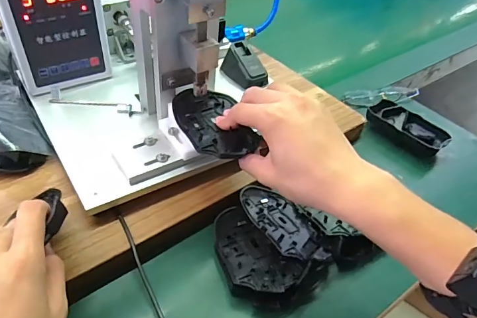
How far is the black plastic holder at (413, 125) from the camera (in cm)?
53.9
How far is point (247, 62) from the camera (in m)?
0.504
